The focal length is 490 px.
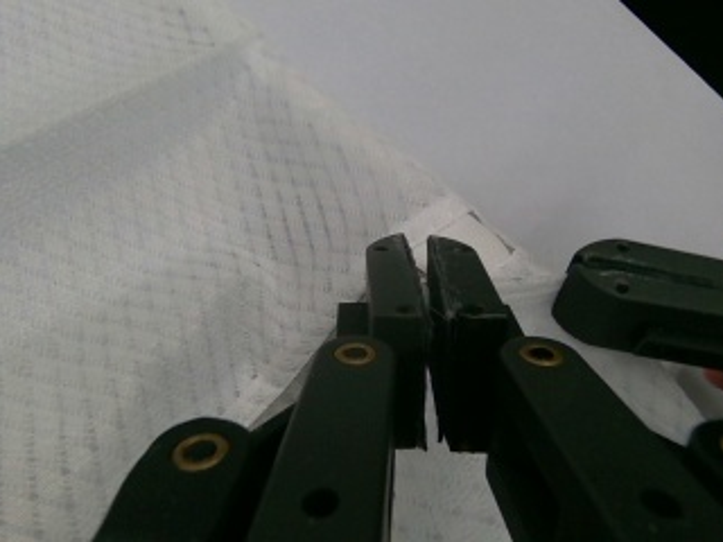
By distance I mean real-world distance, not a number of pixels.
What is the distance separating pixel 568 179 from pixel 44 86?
0.21m

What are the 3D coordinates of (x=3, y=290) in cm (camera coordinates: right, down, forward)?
(-9.1, 0.5, 12.4)

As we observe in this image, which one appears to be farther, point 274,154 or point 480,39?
point 480,39

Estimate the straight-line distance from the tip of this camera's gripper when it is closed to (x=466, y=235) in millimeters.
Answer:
76

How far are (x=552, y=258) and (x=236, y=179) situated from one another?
0.13 meters

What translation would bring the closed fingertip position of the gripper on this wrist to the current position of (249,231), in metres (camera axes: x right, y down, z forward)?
(-0.047, -0.019, 0.043)

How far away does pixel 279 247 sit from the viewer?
0.512 ft

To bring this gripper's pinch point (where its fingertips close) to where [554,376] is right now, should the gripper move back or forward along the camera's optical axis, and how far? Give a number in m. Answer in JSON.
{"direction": "back", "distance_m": 0.044}

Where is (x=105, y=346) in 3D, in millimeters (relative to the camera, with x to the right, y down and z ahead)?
(-66, 20, 127)

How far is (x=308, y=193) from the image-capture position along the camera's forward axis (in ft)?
0.55

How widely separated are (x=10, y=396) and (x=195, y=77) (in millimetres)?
115

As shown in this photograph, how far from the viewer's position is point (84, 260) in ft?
0.44

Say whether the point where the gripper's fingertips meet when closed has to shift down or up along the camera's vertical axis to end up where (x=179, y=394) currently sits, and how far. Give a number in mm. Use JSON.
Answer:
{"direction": "down", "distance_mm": 26}

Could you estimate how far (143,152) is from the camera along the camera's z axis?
6.01 inches

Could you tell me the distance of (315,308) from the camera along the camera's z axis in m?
0.15

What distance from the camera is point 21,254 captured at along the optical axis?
0.421ft

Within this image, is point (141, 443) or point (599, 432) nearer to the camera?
point (599, 432)

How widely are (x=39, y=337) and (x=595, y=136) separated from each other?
0.820ft

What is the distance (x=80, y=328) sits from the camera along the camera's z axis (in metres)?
0.13

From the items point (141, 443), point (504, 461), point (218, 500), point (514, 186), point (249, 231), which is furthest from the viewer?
point (514, 186)

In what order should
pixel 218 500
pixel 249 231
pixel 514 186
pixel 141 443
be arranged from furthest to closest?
1. pixel 514 186
2. pixel 249 231
3. pixel 141 443
4. pixel 218 500

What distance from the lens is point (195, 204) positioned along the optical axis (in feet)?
0.50

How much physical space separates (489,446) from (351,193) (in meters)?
0.11

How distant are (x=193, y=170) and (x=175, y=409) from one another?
0.245 feet

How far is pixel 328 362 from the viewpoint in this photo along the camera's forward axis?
73mm

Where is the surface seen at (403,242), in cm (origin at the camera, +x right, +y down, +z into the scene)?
(1.0, -0.7, 11.9)
